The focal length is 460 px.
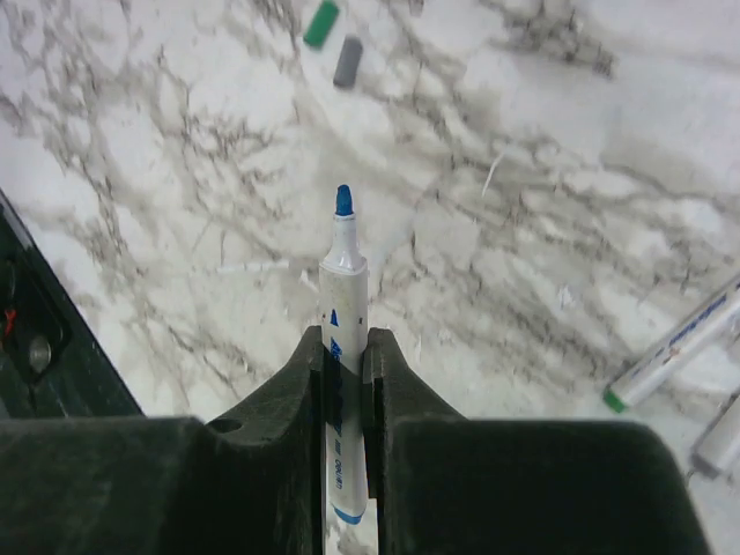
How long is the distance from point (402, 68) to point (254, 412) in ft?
0.847

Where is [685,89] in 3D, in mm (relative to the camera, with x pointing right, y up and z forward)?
(154, 93, 221)

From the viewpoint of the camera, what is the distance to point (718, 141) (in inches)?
8.43

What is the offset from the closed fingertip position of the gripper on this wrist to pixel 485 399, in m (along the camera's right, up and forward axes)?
(0.069, -0.048, 0.101)

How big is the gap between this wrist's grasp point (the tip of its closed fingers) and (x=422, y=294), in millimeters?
125

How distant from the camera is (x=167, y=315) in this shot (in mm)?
350

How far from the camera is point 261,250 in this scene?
1.040ft

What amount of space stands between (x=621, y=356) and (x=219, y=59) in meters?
0.340

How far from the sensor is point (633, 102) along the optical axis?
0.754 feet

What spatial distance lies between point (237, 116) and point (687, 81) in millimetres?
279

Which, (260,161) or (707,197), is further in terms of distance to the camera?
(260,161)

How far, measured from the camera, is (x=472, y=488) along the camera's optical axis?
0.102ft

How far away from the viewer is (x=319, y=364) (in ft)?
0.353

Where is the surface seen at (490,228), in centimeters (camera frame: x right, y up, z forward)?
(6.6, 2.9, 25.5)

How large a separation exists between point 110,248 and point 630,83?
0.391m

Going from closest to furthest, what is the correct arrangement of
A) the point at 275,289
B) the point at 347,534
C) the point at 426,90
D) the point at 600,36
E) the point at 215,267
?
the point at 347,534, the point at 600,36, the point at 426,90, the point at 275,289, the point at 215,267

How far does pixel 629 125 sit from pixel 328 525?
240 mm

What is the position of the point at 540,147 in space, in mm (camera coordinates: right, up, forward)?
(92, 72, 247)

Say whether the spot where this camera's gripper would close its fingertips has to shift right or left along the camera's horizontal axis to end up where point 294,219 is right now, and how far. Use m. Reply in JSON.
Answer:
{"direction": "left", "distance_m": 0.046}

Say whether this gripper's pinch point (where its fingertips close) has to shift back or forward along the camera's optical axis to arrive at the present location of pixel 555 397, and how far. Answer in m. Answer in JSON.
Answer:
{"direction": "forward", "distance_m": 0.086}

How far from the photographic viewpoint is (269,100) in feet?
1.061

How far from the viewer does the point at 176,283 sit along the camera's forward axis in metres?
0.348

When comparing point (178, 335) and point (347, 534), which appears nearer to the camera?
point (347, 534)

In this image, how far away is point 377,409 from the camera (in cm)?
8.1

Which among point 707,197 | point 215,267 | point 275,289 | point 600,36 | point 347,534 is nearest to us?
point 347,534

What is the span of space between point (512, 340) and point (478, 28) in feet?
0.597

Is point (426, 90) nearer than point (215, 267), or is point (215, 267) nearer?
point (426, 90)
